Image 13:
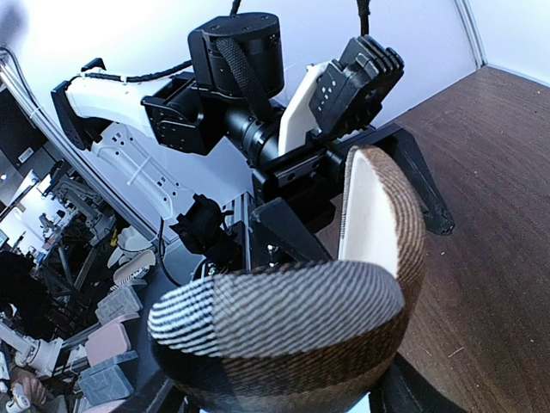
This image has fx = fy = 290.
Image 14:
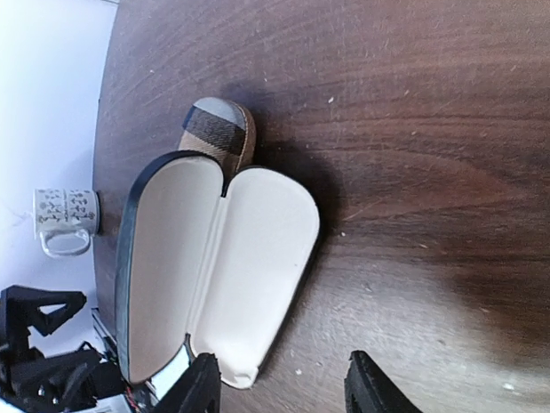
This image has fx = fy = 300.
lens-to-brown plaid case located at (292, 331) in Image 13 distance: 46 millimetres.
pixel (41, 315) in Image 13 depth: 1962 millimetres.
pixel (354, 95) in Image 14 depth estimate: 144 millimetres.
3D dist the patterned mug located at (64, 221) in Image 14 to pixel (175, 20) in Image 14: 355 millimetres.
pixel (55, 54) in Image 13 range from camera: 468 millimetres.
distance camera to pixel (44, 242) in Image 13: 2735 millimetres.
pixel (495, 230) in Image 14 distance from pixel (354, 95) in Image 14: 94 millimetres.
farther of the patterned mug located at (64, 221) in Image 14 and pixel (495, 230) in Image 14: The patterned mug located at (64, 221) in Image 14.
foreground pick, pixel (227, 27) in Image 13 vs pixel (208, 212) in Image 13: Pixel (227, 27) in Image 13.
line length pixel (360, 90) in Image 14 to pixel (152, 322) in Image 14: 171 millimetres.
